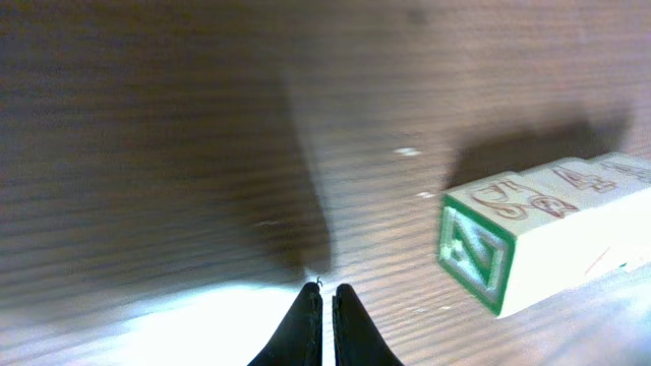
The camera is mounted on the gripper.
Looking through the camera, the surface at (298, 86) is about 3.0 inches away.
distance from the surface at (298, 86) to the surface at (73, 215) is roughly 2.2 inches
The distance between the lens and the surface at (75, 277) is 2.9 inches.
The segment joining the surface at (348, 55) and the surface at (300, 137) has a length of 0.9 inches.
